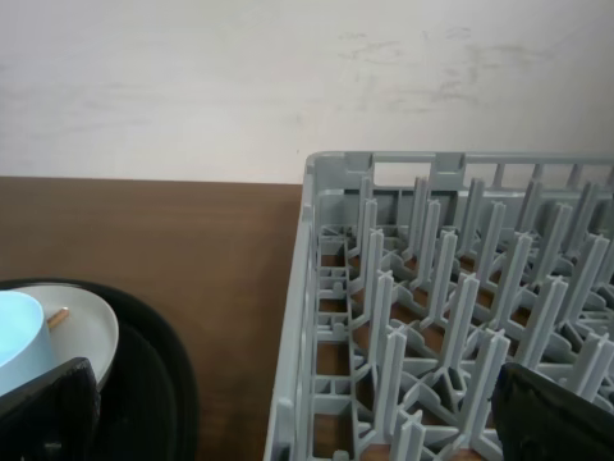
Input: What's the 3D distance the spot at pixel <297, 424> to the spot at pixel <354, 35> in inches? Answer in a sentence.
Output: The vector from the spot at pixel <297, 424> to the spot at pixel <354, 35> has a length of 19.0 in.
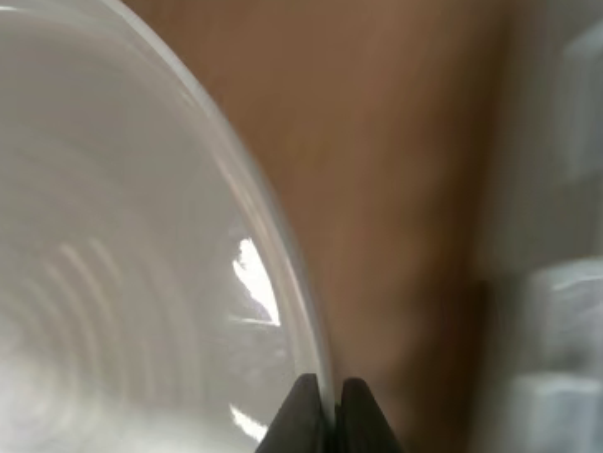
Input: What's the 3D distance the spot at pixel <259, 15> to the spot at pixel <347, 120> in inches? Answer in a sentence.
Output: The vector from the spot at pixel <259, 15> to the spot at pixel <347, 120> has a length of 2.8 in.
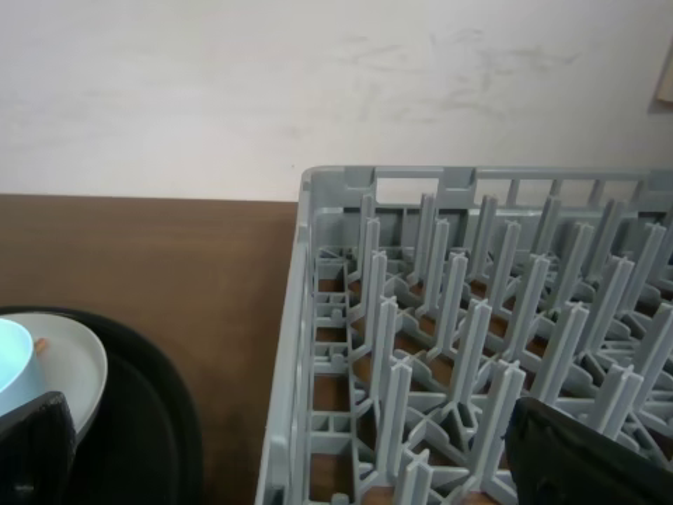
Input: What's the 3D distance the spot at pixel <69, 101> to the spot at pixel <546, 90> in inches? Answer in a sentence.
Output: The vector from the spot at pixel <69, 101> to the spot at pixel <546, 90> has a length of 23.5 in.
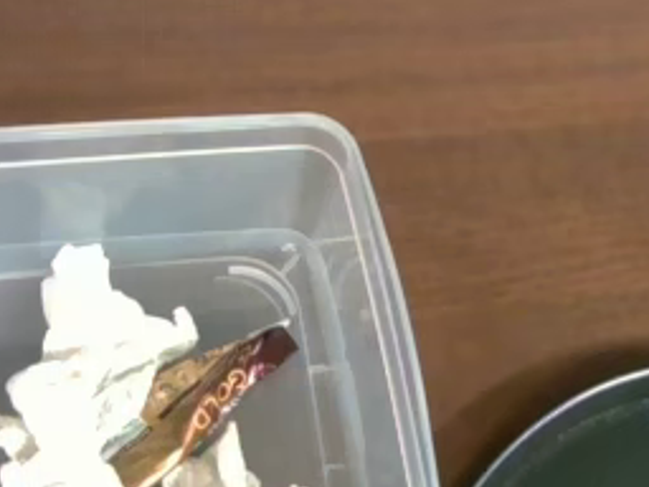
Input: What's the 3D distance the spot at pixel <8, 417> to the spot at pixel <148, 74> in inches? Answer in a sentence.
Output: The vector from the spot at pixel <8, 417> to the spot at pixel <148, 74> has a length of 7.6 in.
